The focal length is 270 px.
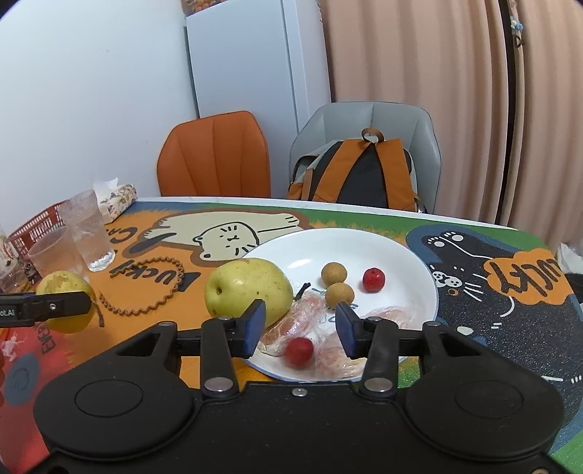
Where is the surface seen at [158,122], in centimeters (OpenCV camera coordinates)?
(-59.7, -49.8, 96.3)

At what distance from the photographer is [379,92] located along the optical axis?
1.249 m

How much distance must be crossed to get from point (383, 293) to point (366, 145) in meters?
0.562

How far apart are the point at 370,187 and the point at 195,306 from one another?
0.518m

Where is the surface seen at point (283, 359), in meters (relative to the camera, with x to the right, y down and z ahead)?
(-0.013, 0.096, 0.206)

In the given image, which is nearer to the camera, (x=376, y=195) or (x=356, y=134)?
(x=376, y=195)

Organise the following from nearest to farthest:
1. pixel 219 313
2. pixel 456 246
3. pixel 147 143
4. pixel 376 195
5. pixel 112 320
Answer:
pixel 219 313, pixel 112 320, pixel 456 246, pixel 376 195, pixel 147 143

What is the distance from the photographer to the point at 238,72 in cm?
97.0

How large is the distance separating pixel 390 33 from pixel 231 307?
1.490 meters

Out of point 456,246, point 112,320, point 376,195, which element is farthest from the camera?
point 376,195

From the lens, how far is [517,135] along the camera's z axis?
39.57 inches

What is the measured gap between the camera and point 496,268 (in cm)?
28.8

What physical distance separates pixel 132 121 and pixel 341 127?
0.793m

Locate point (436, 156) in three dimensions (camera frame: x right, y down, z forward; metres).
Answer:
(0.368, -0.226, 0.641)

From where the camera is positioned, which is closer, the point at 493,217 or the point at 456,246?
the point at 456,246

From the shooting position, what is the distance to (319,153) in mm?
793

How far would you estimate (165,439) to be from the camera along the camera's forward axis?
0.036m

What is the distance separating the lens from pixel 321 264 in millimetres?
316

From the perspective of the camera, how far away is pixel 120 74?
71.7 cm

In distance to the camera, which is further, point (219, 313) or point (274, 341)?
point (274, 341)

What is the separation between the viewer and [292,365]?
198 mm

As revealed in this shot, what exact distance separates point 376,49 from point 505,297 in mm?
1382

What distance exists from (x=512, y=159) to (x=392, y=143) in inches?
39.25
